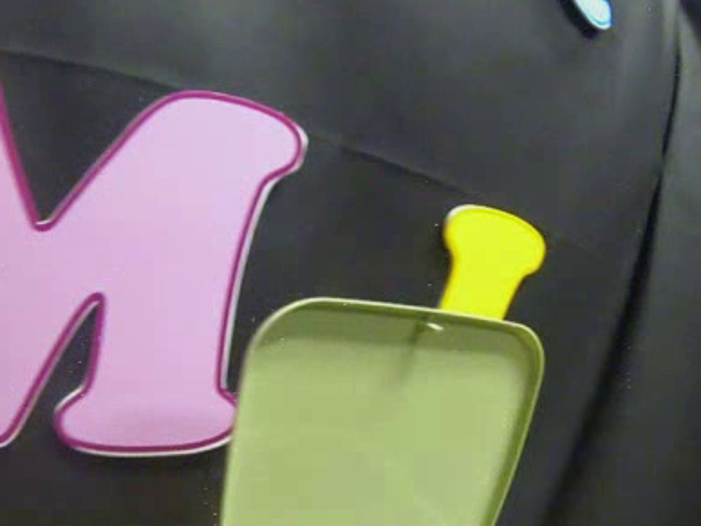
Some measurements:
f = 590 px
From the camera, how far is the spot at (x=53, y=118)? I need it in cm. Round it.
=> 32 cm
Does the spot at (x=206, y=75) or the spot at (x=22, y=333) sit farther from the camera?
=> the spot at (x=206, y=75)
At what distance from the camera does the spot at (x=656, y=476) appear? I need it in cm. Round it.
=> 75 cm
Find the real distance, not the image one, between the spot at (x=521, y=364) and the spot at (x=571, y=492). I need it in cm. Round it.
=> 63 cm
